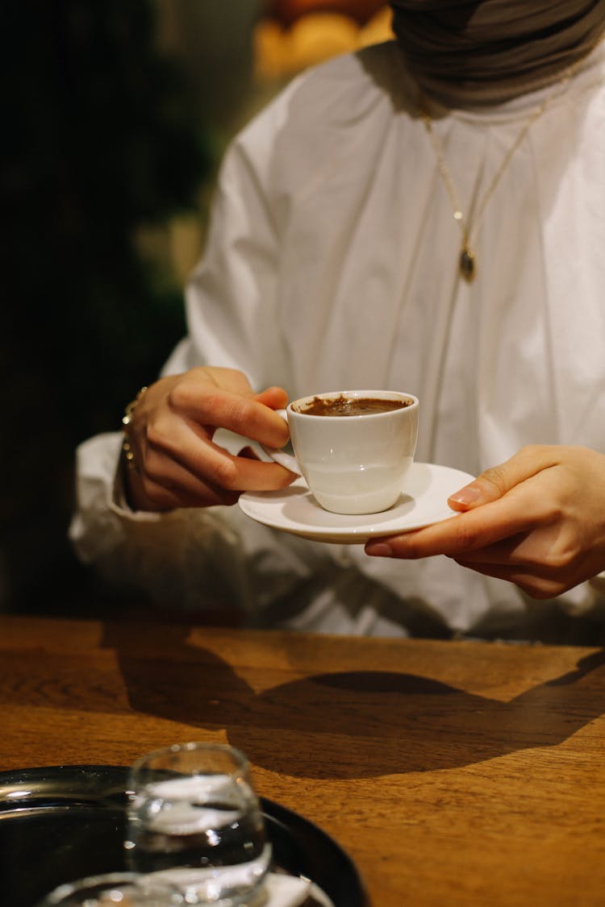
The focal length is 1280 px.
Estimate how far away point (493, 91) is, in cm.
79.2
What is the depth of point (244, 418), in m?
0.658
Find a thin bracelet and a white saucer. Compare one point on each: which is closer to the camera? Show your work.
Thin bracelet: at (124, 430), depth ≈ 78.1 cm
White saucer: at (358, 526), depth ≈ 59.0 cm
Comparison: 59.0 < 78.1
Answer: white saucer
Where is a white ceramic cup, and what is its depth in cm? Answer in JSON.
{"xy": [352, 450], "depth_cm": 60.8}
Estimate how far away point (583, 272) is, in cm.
76.8
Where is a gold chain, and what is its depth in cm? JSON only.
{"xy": [495, 180], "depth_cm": 80.3}
